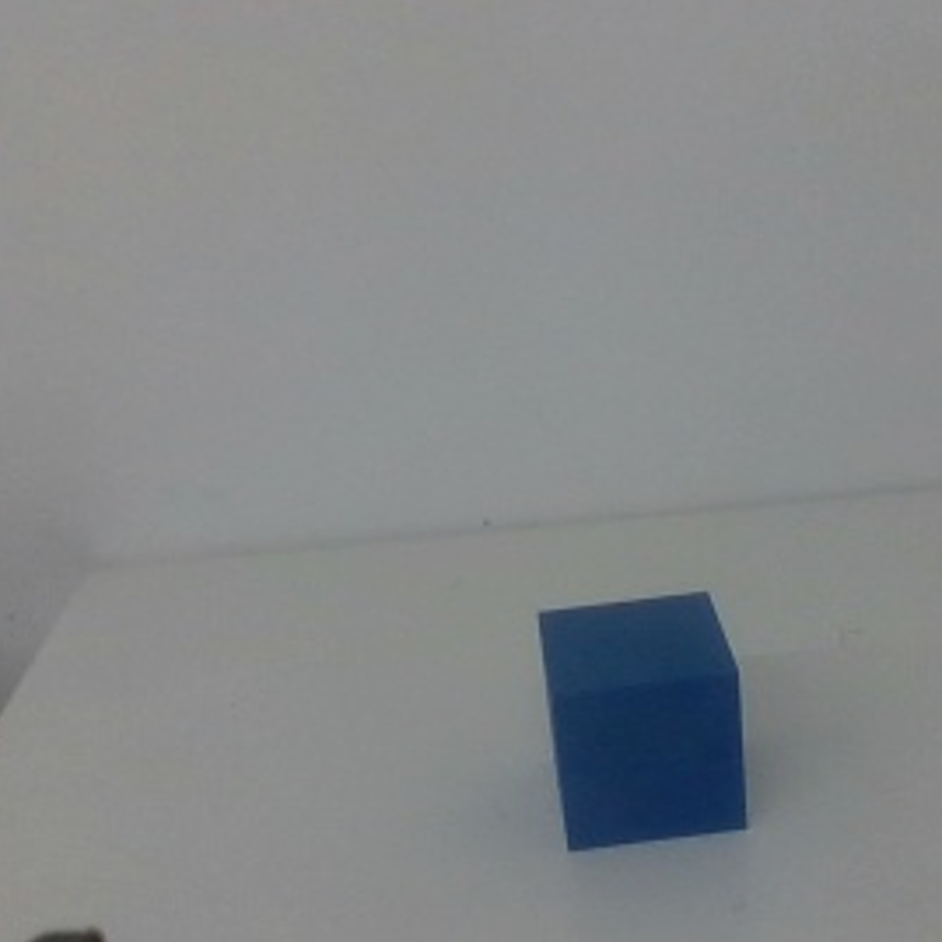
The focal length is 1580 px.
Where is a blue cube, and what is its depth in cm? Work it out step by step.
Position in the image: (642, 670)
Opposite edges: (633, 604), (661, 837)
Apparent span = √((661 − 633)² + (837 − 604)²) = 235 px
Actual span ≈ 6.6 cm
Depth = focal length × actual span / apparent span = 1580 × 6.6 / 235 = 44.4 cm
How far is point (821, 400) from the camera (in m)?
0.625
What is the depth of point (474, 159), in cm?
57.8
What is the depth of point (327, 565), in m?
0.636
